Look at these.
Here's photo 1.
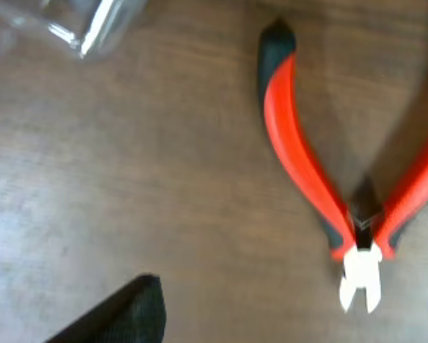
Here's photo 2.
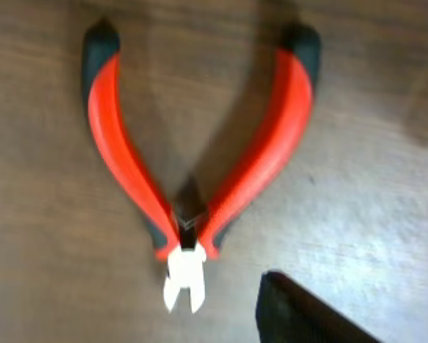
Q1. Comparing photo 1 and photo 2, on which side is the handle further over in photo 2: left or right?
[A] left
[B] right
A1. [A]

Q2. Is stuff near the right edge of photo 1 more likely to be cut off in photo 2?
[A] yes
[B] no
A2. [B]

